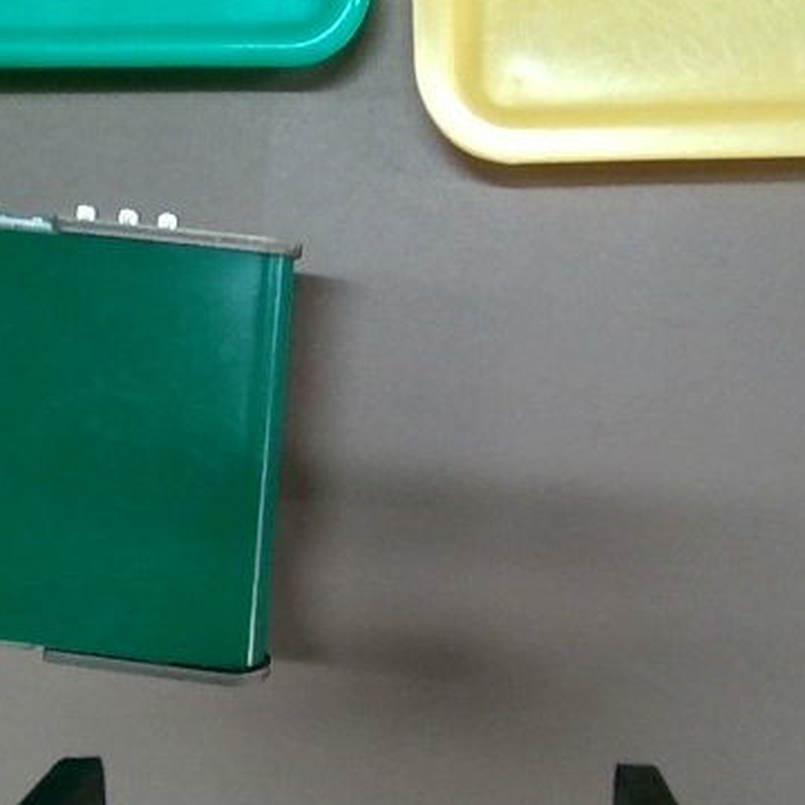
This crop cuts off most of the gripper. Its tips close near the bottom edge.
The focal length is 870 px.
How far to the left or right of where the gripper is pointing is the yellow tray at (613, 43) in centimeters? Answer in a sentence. The left/right displacement of the yellow tray at (613, 43) relative to the tool tip is 8.6 cm to the right.
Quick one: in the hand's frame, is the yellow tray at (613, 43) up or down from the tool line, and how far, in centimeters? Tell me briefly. It's 20.4 cm up in the gripper's frame.
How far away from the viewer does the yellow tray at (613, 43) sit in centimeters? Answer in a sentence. From the viewpoint of this photo, the yellow tray at (613, 43) is 33.3 cm away.
